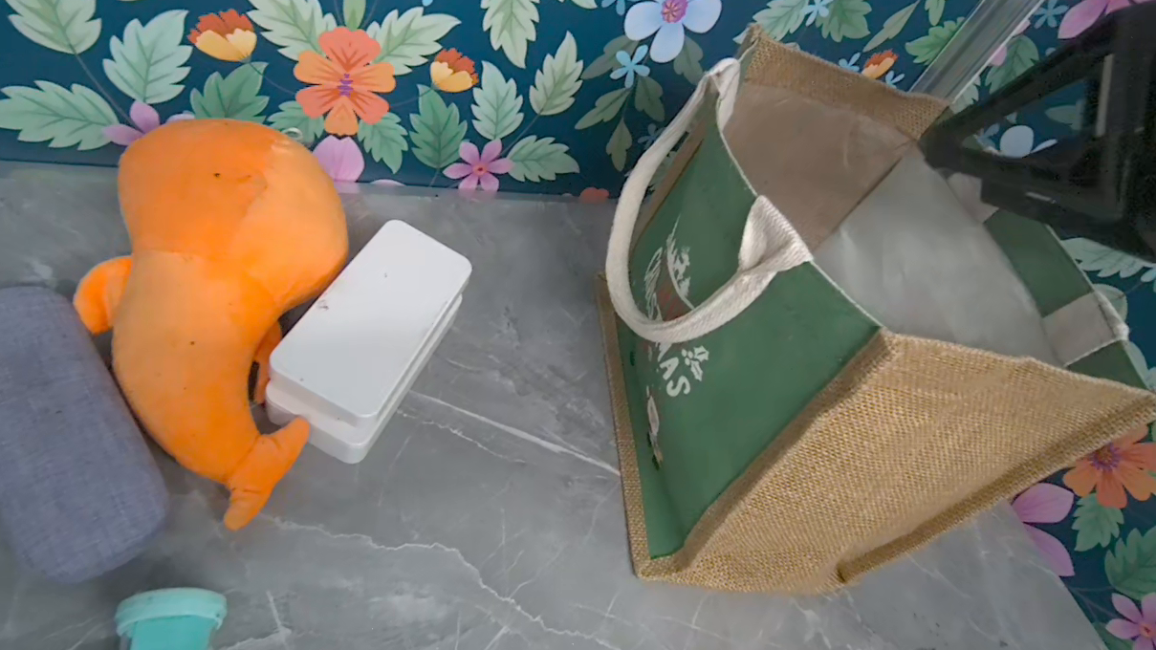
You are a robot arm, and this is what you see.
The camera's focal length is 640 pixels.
Question: I want to know how far the grey fabric roll at (44, 429) is from the camera. Give it in centimeters. Tell me briefly.
Answer: Close to 30.0 centimetres.

Question: I want to know how far the orange plush toy at (224, 281) is from the camera. Give it in centimeters. Tell me briefly.
Answer: Close to 34.9 centimetres.

Question: I want to know how far the teal hourglass at (166, 644) is from the camera. Give it in centimeters. Tell me briefly.
Answer: Close to 28.3 centimetres.

Question: I want to know how far the white box at (367, 331) is from the camera. Give it in centimeters. Tell me briefly.
Answer: Close to 38.1 centimetres.

Question: Please work out how wide the white box at (367, 331) is. Give it in centimeters. Tell me briefly.
Answer: Roughly 7.2 centimetres.

Question: Compute the norm of the vector from the orange plush toy at (224, 281) to the grey fabric roll at (44, 429). Give it in centimeters. Tell me briefly.
Answer: ~10.0 centimetres

Question: Can you estimate how long the white box at (367, 331) is, in centimeters? Tell me briefly.
Answer: Roughly 13.8 centimetres at its longest.

